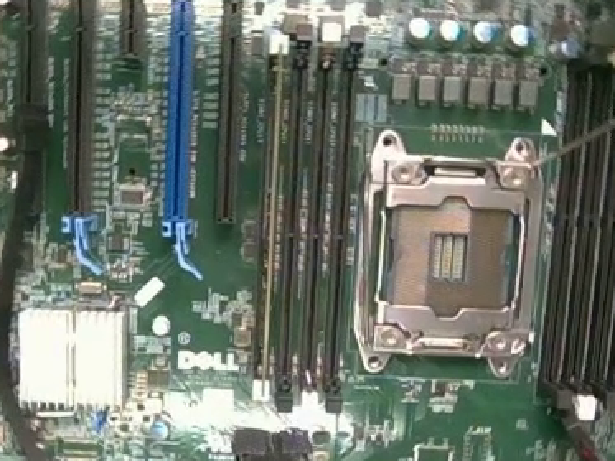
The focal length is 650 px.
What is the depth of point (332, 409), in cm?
26.7
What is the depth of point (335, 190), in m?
0.272
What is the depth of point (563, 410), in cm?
27.2
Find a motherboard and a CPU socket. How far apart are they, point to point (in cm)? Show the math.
Motherboard: pixel (320, 219), depth ≈ 27.3 cm
CPU socket: pixel (452, 224), depth ≈ 27.5 cm
Offset in the image plane ≈ 5.6 cm
Depth offset = 27.5 - 27.3 = 0.2 cm
Total distance = √(offset in the image plane² + depth offset²) = √(5.6² + 0.2²) = 5.6 cm
